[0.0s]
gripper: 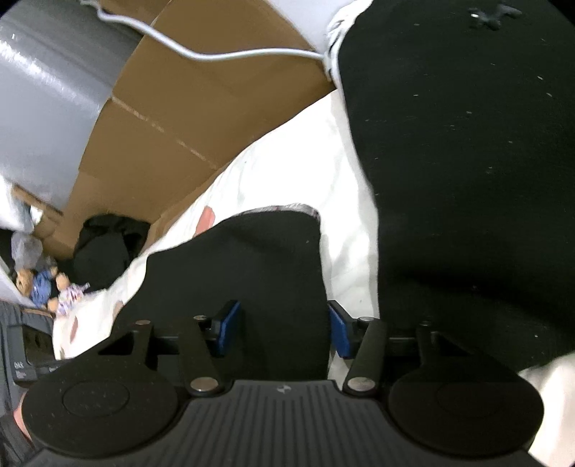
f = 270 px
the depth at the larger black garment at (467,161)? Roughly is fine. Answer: roughly 8 centimeters
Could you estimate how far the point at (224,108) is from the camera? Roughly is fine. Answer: roughly 30 centimeters
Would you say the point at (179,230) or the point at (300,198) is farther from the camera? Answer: the point at (179,230)
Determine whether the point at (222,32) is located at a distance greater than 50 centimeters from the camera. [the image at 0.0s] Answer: no
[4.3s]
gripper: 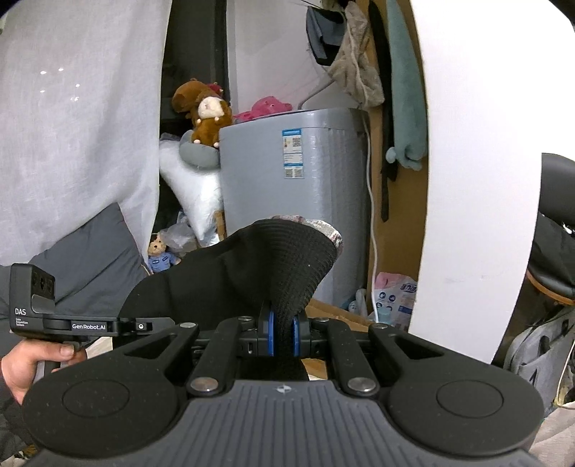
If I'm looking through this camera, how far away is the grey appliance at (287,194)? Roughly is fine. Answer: roughly 79 centimeters
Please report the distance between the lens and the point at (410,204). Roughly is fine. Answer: roughly 77 centimeters
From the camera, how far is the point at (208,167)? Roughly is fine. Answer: roughly 98 centimeters
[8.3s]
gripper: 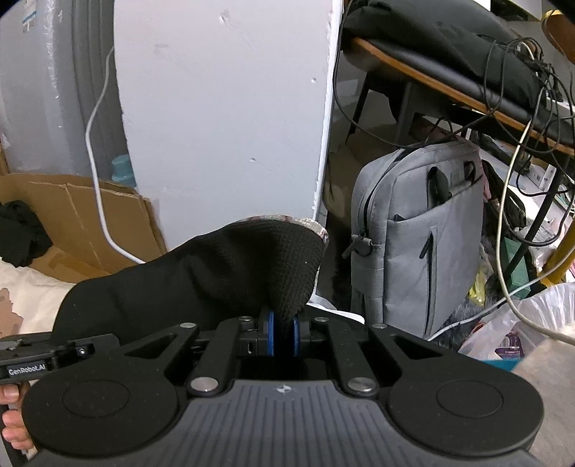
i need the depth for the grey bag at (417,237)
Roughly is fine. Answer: roughly 29 centimeters
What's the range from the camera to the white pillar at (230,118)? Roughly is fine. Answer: roughly 23 centimeters
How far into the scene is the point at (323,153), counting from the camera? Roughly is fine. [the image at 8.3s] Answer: roughly 25 centimeters
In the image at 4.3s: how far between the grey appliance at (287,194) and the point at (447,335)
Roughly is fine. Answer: roughly 59 centimeters
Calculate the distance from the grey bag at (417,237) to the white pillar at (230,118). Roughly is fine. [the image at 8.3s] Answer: roughly 24 centimeters
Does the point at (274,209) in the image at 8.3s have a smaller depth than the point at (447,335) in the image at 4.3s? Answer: yes
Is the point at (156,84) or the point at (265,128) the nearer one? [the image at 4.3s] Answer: the point at (265,128)
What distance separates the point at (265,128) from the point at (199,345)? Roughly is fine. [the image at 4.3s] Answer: roughly 78 centimeters
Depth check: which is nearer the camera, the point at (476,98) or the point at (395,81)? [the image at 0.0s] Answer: the point at (476,98)
